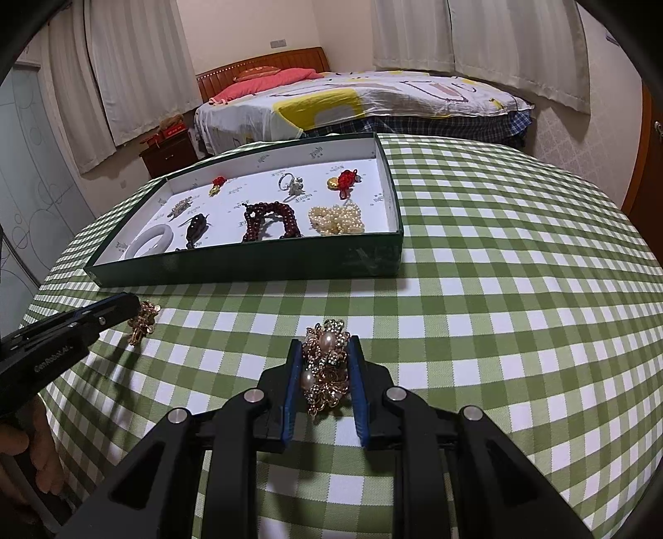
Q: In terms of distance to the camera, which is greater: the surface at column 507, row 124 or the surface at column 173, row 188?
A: surface at column 507, row 124
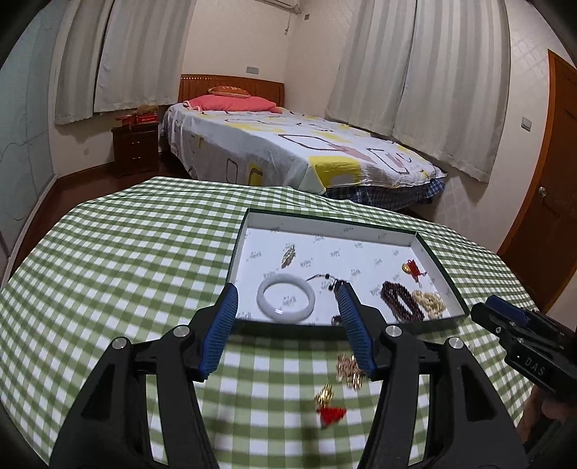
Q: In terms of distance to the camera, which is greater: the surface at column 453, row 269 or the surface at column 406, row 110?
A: surface at column 406, row 110
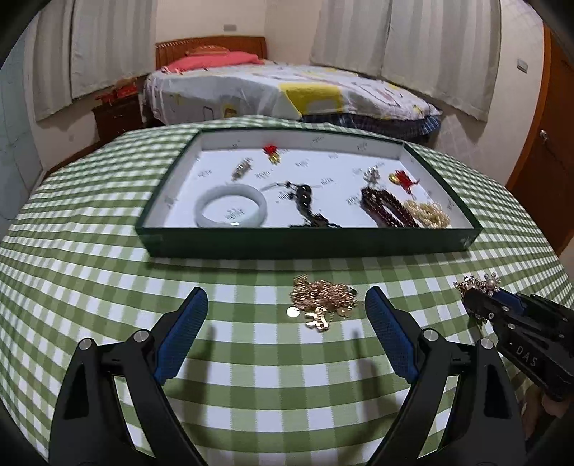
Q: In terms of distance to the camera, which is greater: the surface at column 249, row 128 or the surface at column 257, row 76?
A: surface at column 257, row 76
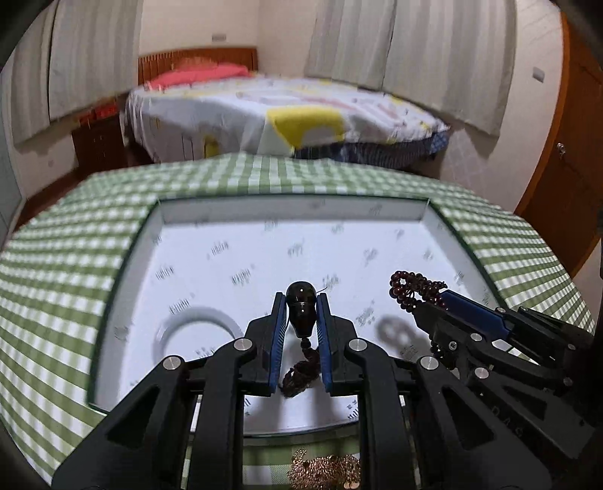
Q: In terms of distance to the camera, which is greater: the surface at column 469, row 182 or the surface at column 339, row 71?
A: surface at column 339, row 71
